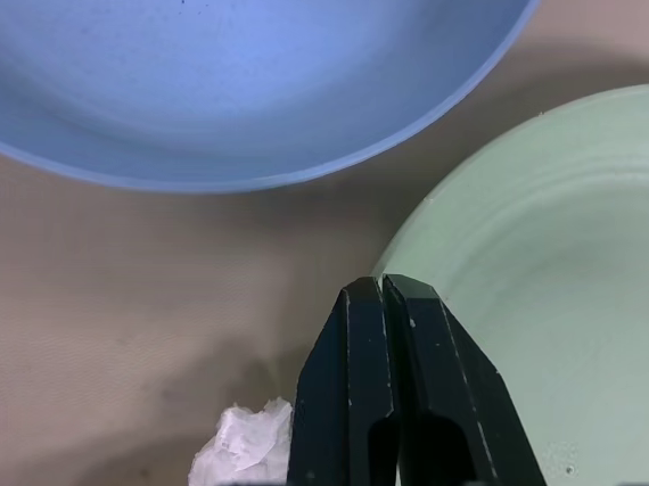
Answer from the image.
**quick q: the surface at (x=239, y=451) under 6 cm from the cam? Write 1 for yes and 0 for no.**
0

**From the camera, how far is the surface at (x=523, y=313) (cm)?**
~13.3 cm

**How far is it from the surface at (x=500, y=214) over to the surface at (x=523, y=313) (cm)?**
~3.1 cm

